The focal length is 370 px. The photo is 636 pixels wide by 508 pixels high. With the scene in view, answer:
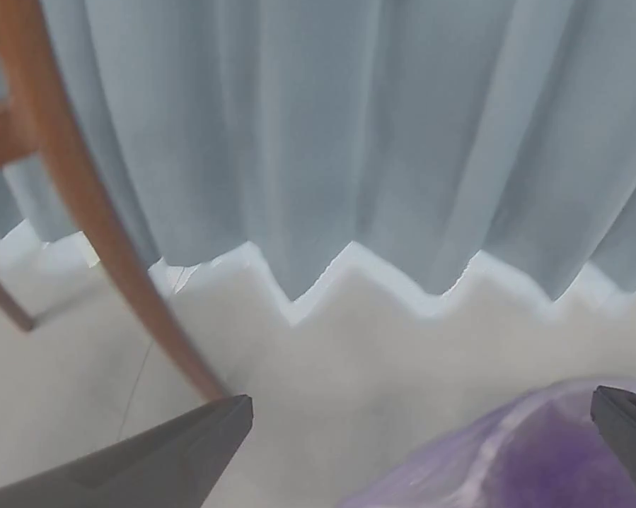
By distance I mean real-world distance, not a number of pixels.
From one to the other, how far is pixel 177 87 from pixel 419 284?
0.39 meters

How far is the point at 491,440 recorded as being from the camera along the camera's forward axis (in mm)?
196

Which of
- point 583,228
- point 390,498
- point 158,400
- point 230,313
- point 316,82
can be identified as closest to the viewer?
point 390,498

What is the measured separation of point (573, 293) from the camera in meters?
0.57

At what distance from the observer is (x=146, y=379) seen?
0.46 metres

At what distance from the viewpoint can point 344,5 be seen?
0.29 m

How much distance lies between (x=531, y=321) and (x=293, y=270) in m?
0.39

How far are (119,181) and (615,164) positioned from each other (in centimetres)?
57.7

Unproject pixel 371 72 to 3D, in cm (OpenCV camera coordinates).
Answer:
(5.0, -19.3, 35.9)

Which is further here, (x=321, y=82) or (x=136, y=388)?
(x=136, y=388)

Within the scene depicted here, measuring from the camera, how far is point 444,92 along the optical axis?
314mm

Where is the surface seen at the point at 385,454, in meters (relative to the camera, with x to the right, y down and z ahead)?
(0.071, 0.246, 0.414)

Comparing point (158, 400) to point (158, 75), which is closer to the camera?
point (158, 75)

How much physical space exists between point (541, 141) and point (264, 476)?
0.51 metres

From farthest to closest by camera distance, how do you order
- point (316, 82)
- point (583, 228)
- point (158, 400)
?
point (158, 400) > point (583, 228) > point (316, 82)

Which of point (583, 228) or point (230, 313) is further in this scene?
point (230, 313)

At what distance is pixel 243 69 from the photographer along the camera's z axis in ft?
1.23

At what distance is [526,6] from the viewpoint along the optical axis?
0.21m

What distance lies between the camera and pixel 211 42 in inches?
14.04

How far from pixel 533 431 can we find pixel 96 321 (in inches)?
22.36

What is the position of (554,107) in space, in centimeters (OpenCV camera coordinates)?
(26.5, -16.9, 33.8)

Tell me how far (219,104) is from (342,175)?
0.17 meters

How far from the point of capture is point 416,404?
1.492 feet
